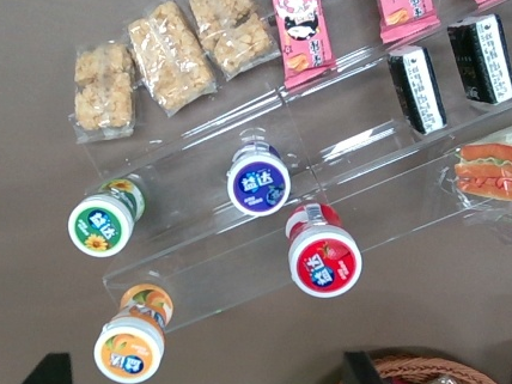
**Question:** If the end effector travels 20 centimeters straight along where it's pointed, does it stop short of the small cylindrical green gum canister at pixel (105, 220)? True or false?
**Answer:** True.

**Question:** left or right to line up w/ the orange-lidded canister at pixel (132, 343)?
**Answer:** Left, no doubt.

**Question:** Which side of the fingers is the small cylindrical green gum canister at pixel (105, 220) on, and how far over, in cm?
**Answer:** 11.2 centimeters left or so.

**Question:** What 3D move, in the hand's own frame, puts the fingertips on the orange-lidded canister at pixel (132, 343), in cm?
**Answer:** Move 7.9 centimeters left, 9.2 centimeters down and 20.7 centimeters forward.

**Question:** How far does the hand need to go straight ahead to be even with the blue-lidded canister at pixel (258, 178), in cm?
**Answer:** That'd be 25.0 centimeters.

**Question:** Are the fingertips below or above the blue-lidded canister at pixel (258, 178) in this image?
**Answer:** The fingertips appear below the blue-lidded canister at pixel (258, 178) in the image.

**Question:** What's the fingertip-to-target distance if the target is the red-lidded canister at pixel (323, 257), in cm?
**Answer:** About 20.6 centimeters straight-line.

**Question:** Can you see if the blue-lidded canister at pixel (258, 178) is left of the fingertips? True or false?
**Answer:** False.

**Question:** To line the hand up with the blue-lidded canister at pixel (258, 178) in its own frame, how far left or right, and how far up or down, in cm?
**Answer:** Aligning the claw with the blue-lidded canister at pixel (258, 178) in the end effector's frame takes 2.4 centimeters right and 3.8 centimeters up.

